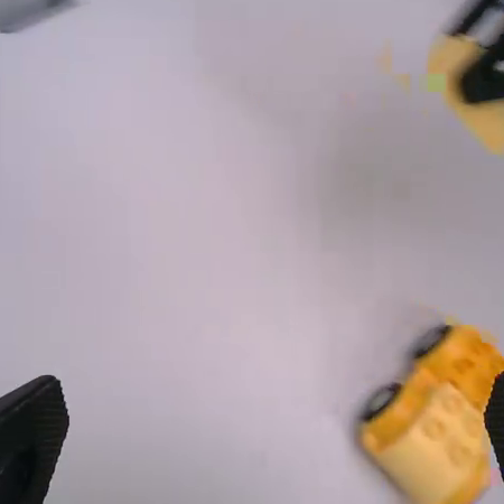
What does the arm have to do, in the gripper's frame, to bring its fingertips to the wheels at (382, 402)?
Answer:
2.2 inches to the right; 4.2 inches down; 3.9 inches forward
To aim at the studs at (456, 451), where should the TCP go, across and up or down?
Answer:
3.3 inches to the right; 4.2 inches down
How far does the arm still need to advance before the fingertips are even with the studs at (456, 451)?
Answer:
~2.7 inches
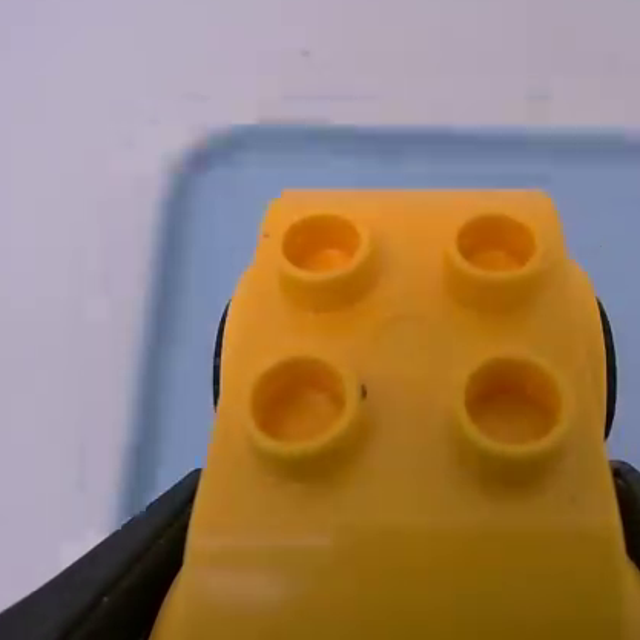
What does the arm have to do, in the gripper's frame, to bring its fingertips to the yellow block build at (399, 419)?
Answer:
0.1 inches to the left; 1.1 inches up; 0.6 inches back
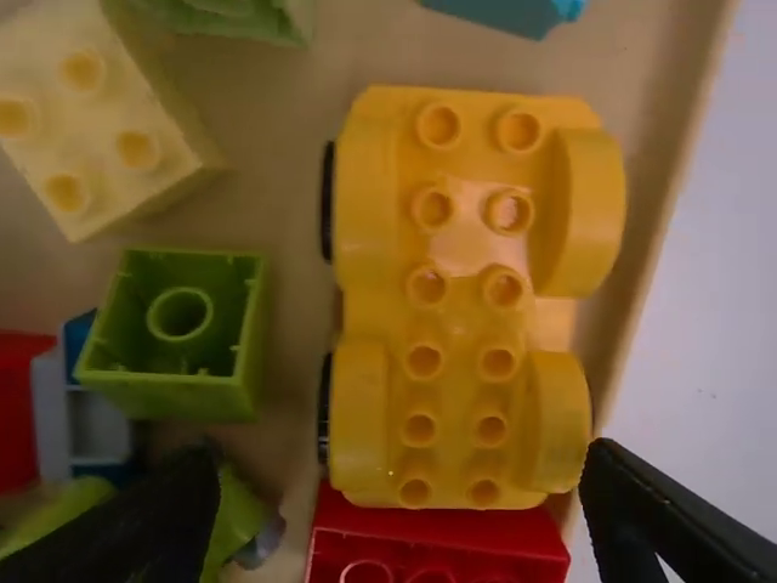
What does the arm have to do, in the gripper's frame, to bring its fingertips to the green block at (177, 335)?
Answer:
2.0 inches to the left; 0.7 inches up; 0.8 inches forward
